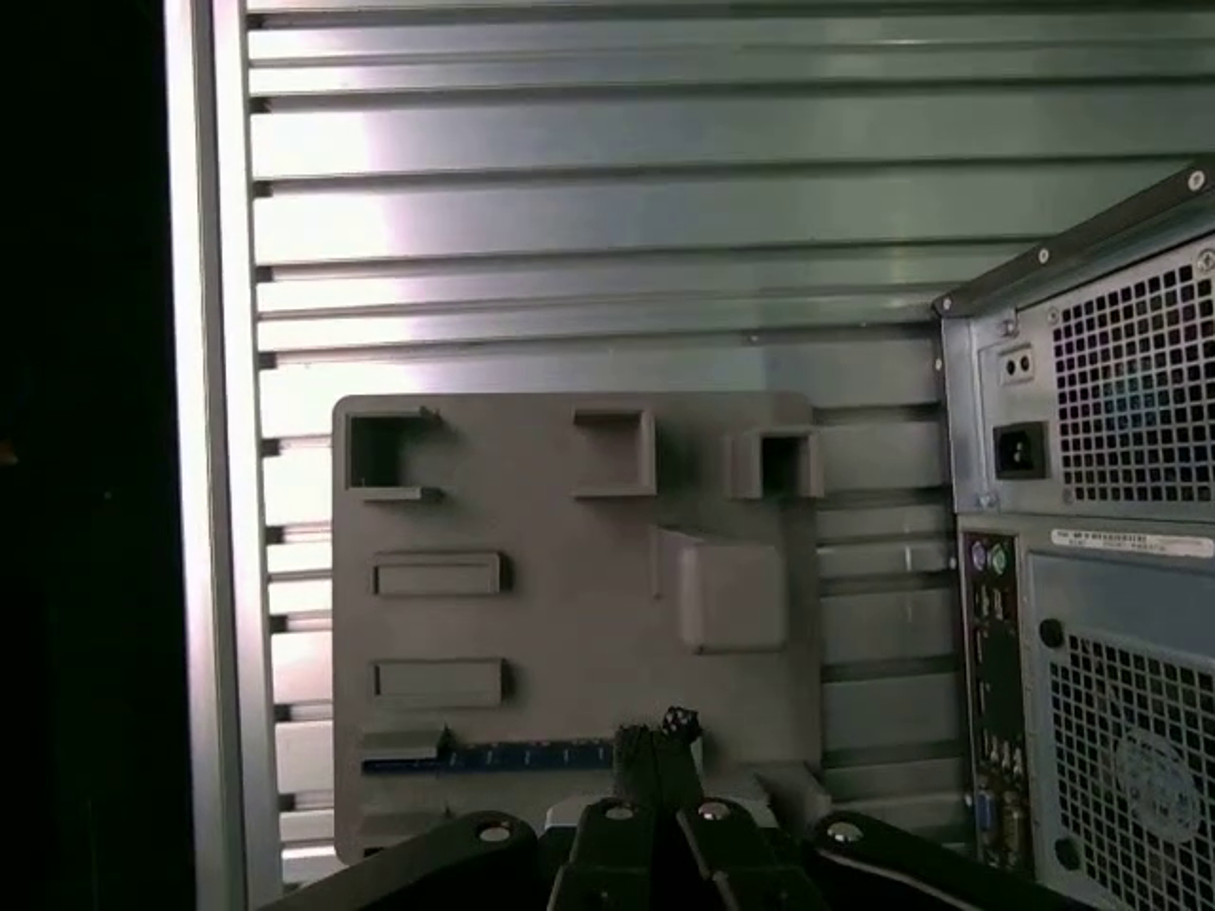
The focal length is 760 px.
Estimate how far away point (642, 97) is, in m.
0.353
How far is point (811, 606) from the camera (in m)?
0.343
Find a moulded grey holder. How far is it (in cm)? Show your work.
Location: (562, 568)
Edges: (335, 628), (815, 624)
Span in the image = sqrt((815 - 335)**2 + (628 - 624)**2) = 480 px
True span ~ 21.4 cm
Distance from the camera = focal length * true span / span in the image = 760 * 21.4 / 480 = 33.9 cm
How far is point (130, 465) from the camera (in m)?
1.090
